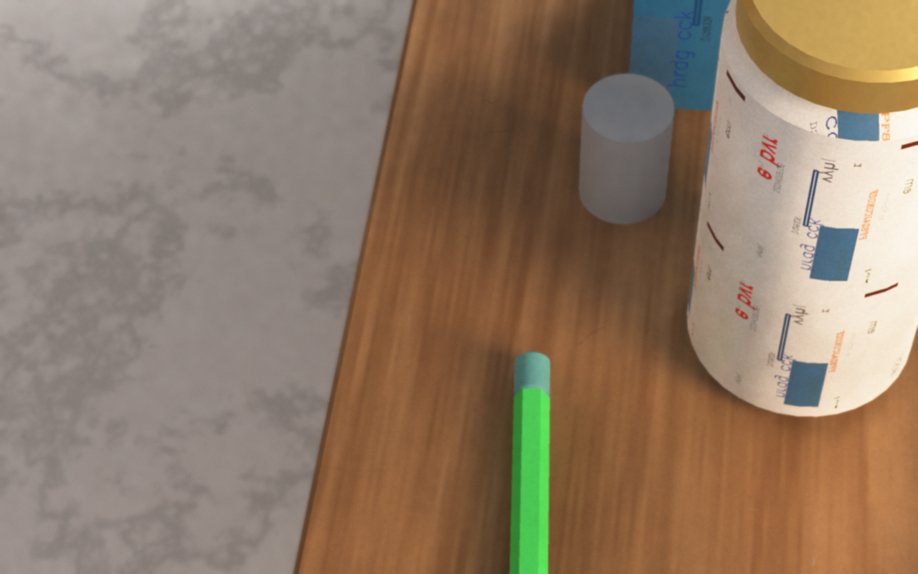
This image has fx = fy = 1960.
What is the length of the cylinder at its widest or tallest, whichever is longer?
Answer:
1.9 inches
For a two-finger grasp, how wide is the cylinder?
Answer:
1.1 inches
Work out how far the cylinder is from the camera's viewpoint.
Answer:
23.4 inches
